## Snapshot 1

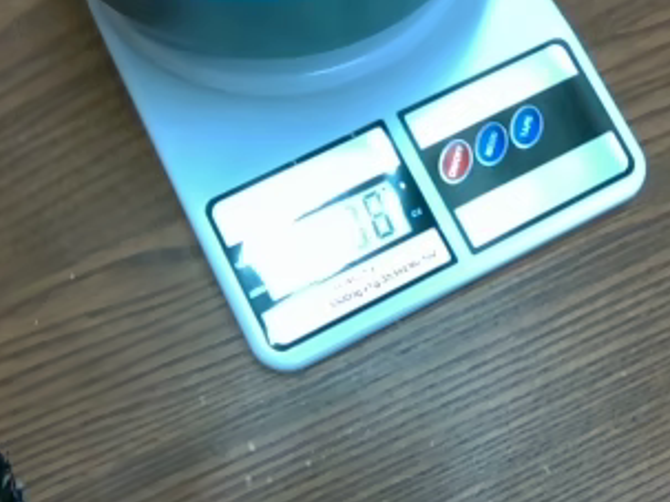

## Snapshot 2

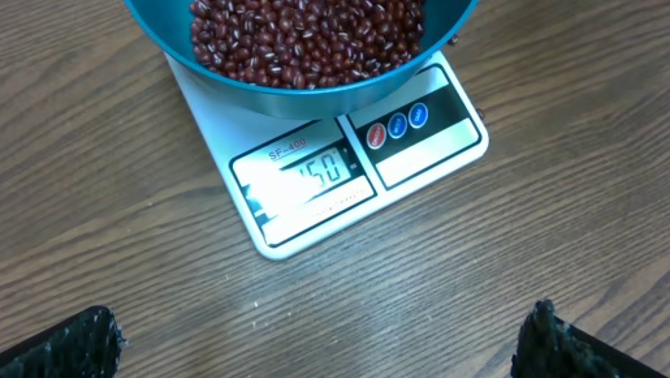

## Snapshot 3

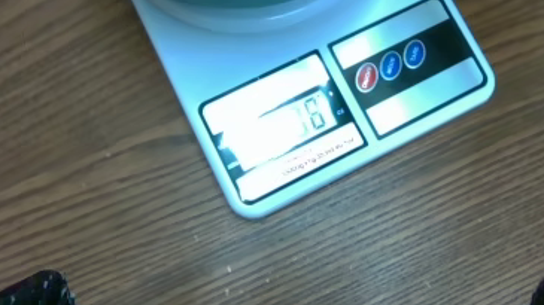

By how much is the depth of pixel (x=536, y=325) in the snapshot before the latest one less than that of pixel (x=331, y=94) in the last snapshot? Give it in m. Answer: 0.148 m.
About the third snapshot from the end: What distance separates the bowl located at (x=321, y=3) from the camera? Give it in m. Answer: Around 0.180 m.
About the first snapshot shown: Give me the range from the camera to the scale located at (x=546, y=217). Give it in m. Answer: Around 0.244 m.
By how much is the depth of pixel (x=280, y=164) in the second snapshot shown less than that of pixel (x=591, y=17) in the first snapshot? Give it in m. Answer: 0.041 m.
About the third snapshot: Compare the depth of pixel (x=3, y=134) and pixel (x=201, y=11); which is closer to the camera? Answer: Pixel (x=201, y=11).
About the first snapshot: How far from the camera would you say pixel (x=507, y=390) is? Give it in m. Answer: Around 0.243 m.
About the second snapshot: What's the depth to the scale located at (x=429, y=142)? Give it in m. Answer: Around 0.250 m.
